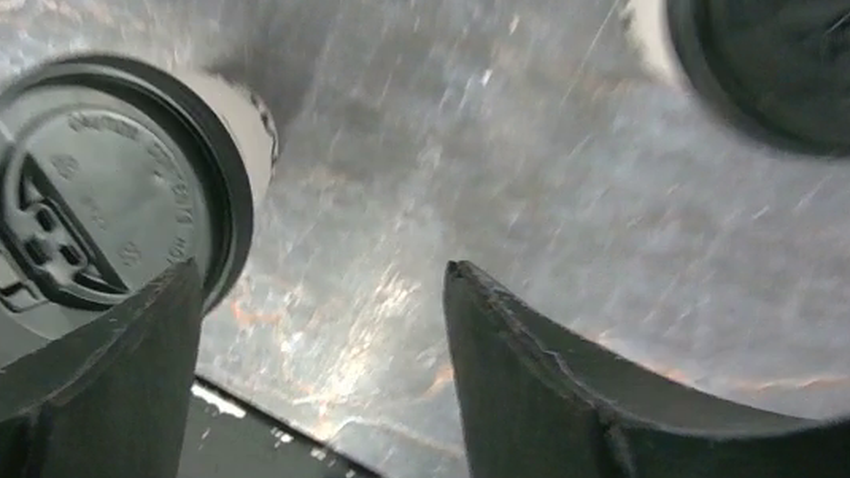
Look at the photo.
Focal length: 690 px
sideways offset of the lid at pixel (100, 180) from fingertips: left: 63 mm
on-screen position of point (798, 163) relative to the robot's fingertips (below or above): above
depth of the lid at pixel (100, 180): 194 mm
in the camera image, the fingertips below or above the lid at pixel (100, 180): below
